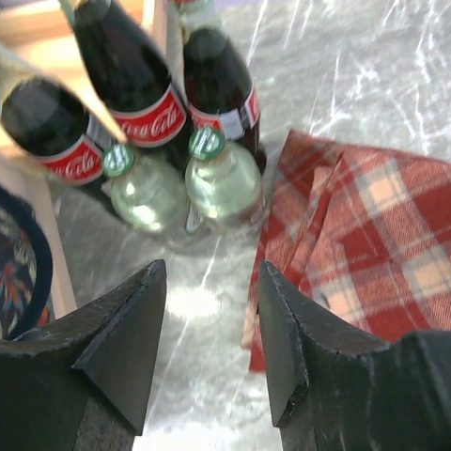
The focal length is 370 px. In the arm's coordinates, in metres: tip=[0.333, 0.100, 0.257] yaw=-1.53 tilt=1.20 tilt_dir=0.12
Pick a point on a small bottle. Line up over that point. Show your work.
Small bottle: pixel (223, 180)
Spot straight below the gripper: (267, 316)
Error right in the image ≈ -0.019 m
Error up in the image ≈ 0.093 m
Image right, in the arm's axes = (cos(yaw), sin(yaw)) = (cos(-1.53), sin(-1.53)) = (0.041, -0.999)
Image up, in the arm's axes = (-sin(yaw), cos(yaw)) = (0.999, 0.041)
Move = error right · image right + error up · image up = -0.019 · (0.041, -0.999) + 0.093 · (0.999, 0.041) = (0.092, 0.023) m
New position = tip + move = (0.333, 0.100) + (0.092, 0.023) = (0.425, 0.123) m
Length of the move = √(0.092² + 0.023²) = 0.095 m
Already lined up (within 0.02 m)? 0.095 ≥ 0.02, so no
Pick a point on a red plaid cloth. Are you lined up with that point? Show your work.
Red plaid cloth: pixel (398, 239)
Spot straight below the gripper: (267, 316)
Error right in the image ≈ 0.130 m
Error up in the image ≈ 0.068 m
Image right, in the arm's axes = (cos(yaw), sin(yaw)) = (cos(-1.53), sin(-1.53)) = (0.041, -0.999)
Image up, in the arm's axes = (-sin(yaw), cos(yaw)) = (0.999, 0.041)
Move = error right · image right + error up · image up = 0.130 · (0.041, -0.999) + 0.068 · (0.999, 0.041) = (0.073, -0.127) m
New position = tip + move = (0.333, 0.100) + (0.073, -0.127) = (0.406, -0.027) m
Length of the move = √(0.073² + (-0.127)²) = 0.146 m
Lined up (within 0.02 m)? 0.146 ≥ 0.02, so no
